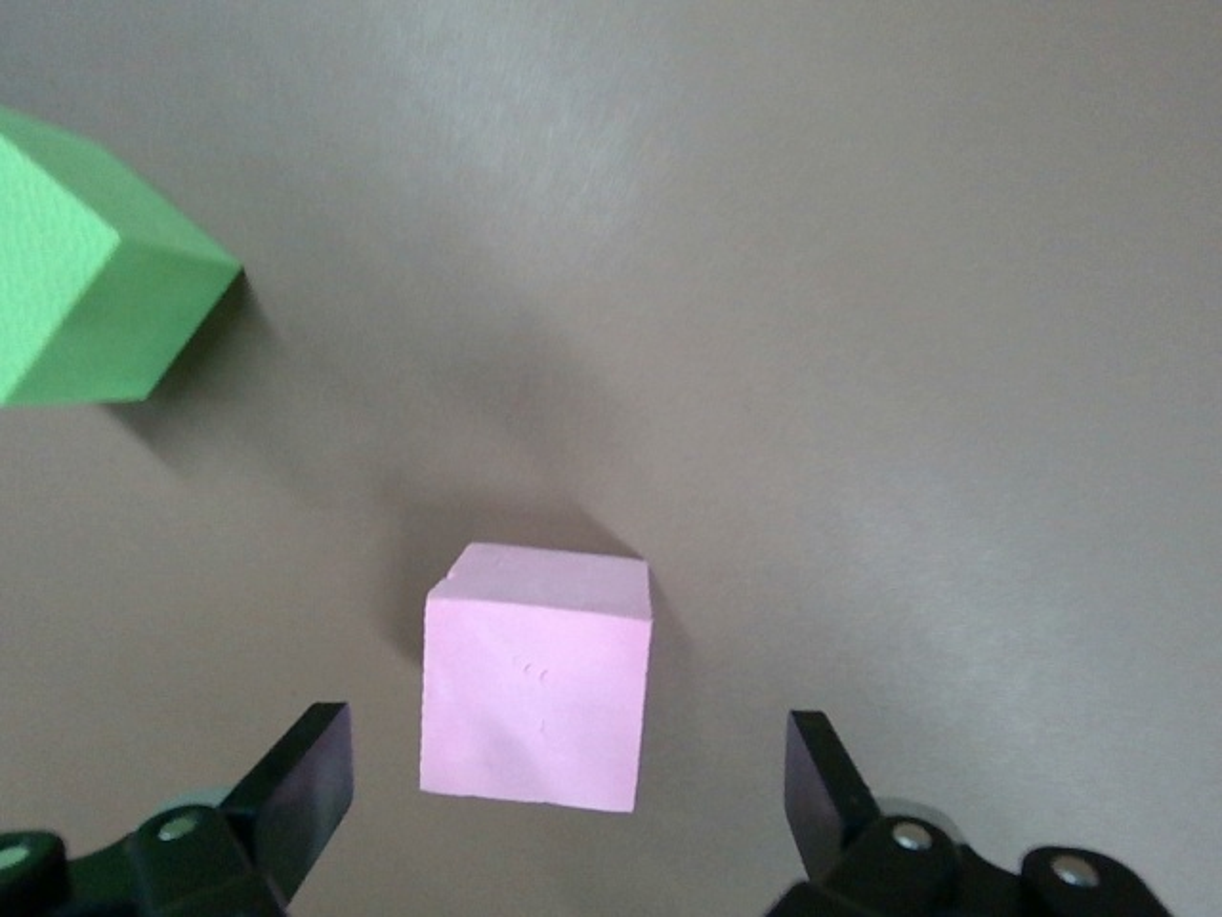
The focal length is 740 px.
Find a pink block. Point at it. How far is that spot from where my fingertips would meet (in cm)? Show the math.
Where the fingertips would meet: pixel (570, 746), depth ~ 16.4 cm
Pink block: pixel (537, 635), depth ~ 20.4 cm
Forward = object depth - fingertip depth = 20.4 - 16.4 = 4.0 cm
Right of the fingertips ~ -1.2 cm
Down from the fingertips ~ -1.6 cm
Distance = sqrt(forward**2 + right**2 + down**2) = sqrt(4.0**2 + (-1.2)**2 + (-1.6)**2) = 4.5 cm
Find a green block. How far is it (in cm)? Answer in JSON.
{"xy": [111, 277], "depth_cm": 20.2}
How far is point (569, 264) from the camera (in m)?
0.248
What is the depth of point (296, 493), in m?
0.263
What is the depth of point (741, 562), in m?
0.262
